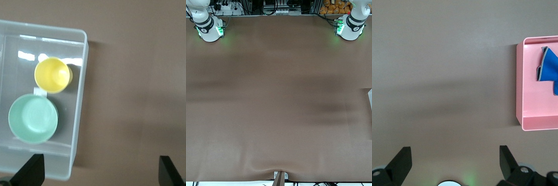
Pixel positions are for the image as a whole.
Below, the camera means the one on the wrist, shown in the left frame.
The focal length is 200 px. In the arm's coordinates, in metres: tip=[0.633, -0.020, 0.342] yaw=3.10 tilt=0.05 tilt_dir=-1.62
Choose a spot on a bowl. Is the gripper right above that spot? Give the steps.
Bowl: pixel (32, 119)
Where the gripper would land: (110, 112)
Error right in the image ~ -0.206 m
Error up in the image ~ -0.016 m
Image right, in the arm's axes = (cos(yaw), sin(yaw)) = (cos(3.10), sin(3.10)) = (-0.999, 0.042)
Image up, in the arm's axes = (-sin(yaw), cos(yaw)) = (-0.042, -0.999)
Move = error right * image right + error up * image up = -0.206 * (-0.999, 0.042) + (-0.016) * (-0.042, -0.999) = (0.206, 0.007) m
New position = tip + move = (0.633, -0.020) + (0.206, 0.007) = (0.839, -0.013) m
Length of the move = sqrt(0.206**2 + 0.007**2) = 0.206 m
Lined up (within 0.02 m)? 0.206 >= 0.02, so no
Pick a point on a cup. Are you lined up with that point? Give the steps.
Cup: pixel (53, 74)
Where the gripper would land: (110, 112)
Error right in the image ~ -0.135 m
Error up in the image ~ 0.098 m
Image right, in the arm's axes = (cos(yaw), sin(yaw)) = (cos(3.10), sin(3.10)) = (-0.999, 0.042)
Image up, in the arm's axes = (-sin(yaw), cos(yaw)) = (-0.042, -0.999)
Move = error right * image right + error up * image up = -0.135 * (-0.999, 0.042) + 0.098 * (-0.042, -0.999) = (0.131, -0.104) m
New position = tip + move = (0.633, -0.020) + (0.131, -0.104) = (0.764, -0.124) m
Length of the move = sqrt(0.131**2 + (-0.104)**2) = 0.167 m
Lined up (within 0.02 m)? 0.167 >= 0.02, so no
